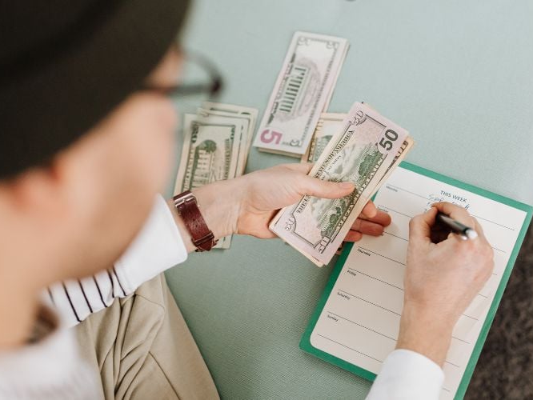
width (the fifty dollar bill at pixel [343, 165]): 6.6 cm.
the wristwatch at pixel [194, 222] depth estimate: 69.9 cm.
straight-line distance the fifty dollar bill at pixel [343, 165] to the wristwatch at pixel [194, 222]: 16.2 cm.
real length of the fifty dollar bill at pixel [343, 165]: 16.2 cm.
